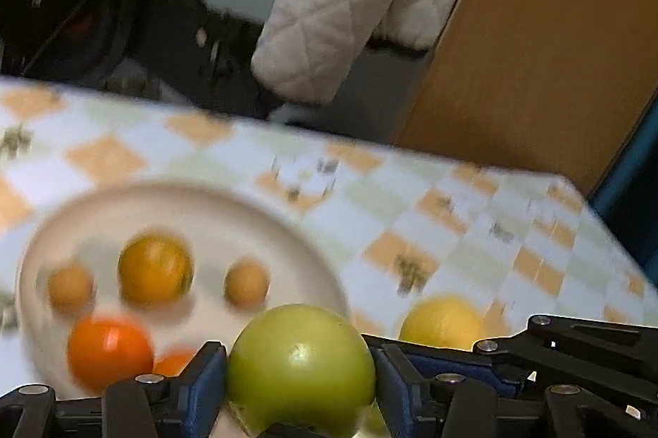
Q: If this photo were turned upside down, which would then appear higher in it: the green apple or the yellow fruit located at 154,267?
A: The green apple.
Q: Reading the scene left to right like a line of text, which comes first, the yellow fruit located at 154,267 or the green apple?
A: The yellow fruit.
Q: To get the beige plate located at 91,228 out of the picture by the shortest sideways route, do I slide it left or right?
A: Left.
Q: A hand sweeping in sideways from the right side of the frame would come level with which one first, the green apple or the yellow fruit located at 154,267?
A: The green apple.
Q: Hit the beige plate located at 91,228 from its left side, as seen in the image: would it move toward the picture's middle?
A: Yes.
